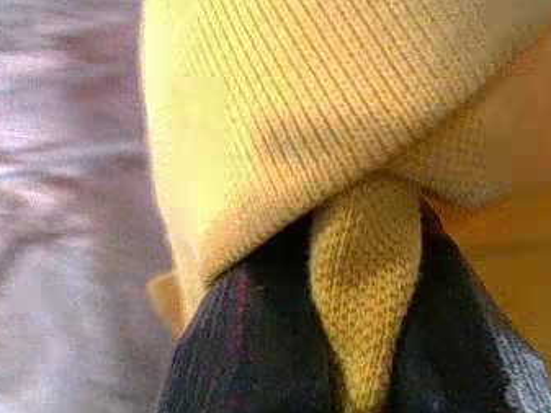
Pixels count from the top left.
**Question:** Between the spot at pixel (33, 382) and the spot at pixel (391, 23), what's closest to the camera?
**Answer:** The spot at pixel (391, 23) is closer.

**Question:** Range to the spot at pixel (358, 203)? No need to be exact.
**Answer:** About 0.07 m from the camera.

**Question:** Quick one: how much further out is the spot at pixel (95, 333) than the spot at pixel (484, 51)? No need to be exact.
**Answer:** Looks like 0.87 m.

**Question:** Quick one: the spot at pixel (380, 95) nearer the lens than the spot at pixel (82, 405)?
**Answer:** Yep

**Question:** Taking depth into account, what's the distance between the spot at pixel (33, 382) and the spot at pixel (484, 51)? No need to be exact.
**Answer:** About 0.92 m apart.

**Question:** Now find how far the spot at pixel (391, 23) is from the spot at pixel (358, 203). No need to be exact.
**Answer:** About 0.02 m apart.

